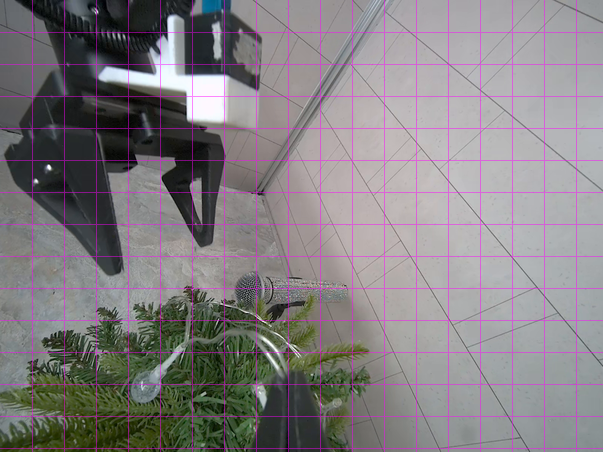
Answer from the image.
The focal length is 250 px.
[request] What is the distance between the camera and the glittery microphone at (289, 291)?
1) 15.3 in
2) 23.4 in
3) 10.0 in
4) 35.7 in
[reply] 1
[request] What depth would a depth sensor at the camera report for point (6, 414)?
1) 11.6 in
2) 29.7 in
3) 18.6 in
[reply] 1
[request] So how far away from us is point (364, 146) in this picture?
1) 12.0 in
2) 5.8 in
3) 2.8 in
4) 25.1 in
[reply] 4
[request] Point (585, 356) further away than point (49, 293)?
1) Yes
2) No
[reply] 2
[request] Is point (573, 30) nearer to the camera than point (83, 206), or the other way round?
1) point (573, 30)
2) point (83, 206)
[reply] 2
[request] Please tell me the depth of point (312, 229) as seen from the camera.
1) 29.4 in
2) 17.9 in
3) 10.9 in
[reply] 1
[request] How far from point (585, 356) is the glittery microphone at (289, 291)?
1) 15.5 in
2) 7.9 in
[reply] 1
